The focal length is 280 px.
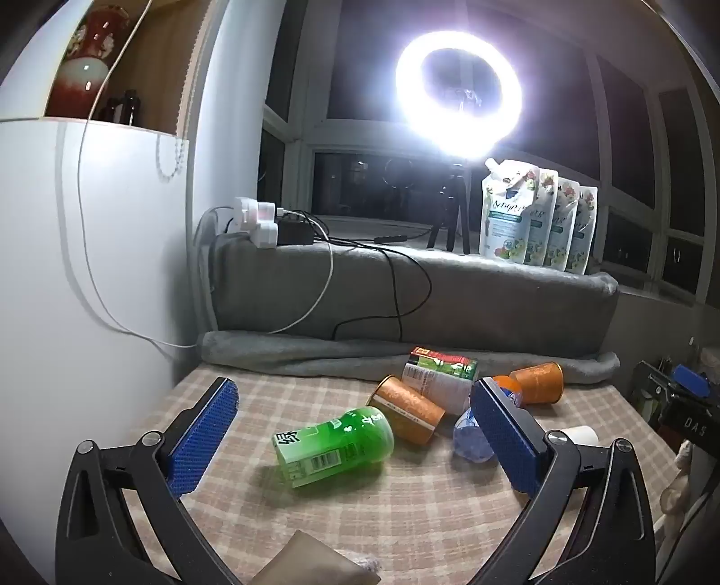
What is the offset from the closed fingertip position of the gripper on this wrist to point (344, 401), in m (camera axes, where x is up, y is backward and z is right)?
(-0.112, -0.251, -0.014)

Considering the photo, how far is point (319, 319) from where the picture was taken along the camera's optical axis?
1.510 ft

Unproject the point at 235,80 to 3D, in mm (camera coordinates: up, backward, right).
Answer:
(495, -437, -271)

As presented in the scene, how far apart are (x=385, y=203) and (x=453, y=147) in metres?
0.725

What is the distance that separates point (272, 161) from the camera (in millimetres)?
978

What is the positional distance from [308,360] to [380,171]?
0.960 metres

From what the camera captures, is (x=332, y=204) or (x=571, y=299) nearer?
(x=571, y=299)

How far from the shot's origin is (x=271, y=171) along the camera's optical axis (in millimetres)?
995

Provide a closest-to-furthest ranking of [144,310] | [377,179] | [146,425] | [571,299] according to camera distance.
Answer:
[146,425] → [144,310] → [571,299] → [377,179]

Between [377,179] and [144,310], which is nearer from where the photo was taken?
[144,310]

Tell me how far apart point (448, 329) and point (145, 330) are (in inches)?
19.53

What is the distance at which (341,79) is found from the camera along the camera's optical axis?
0.944 m

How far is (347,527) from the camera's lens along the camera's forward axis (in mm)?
194

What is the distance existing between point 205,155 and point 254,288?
287 millimetres

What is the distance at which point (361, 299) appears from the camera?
44.3 cm

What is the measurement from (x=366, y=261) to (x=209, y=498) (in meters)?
0.383

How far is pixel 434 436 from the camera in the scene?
0.321 meters

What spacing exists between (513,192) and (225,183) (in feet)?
2.045

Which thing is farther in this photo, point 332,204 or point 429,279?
point 332,204

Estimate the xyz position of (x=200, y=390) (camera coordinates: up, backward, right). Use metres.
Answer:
(-0.139, -0.360, -0.237)

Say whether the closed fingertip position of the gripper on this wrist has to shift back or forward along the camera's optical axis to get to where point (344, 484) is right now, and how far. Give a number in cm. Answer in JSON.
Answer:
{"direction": "forward", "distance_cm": 11.6}

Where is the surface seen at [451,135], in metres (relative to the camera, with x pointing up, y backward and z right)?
(0.311, -0.439, 0.183)

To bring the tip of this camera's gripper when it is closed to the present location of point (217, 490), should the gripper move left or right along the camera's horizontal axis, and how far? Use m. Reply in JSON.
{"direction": "left", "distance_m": 0.141}

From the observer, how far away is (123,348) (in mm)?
289

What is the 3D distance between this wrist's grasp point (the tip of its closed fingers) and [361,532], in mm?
191

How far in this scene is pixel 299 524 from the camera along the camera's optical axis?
19.2 cm

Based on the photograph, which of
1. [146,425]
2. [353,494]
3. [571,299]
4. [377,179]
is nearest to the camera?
[353,494]
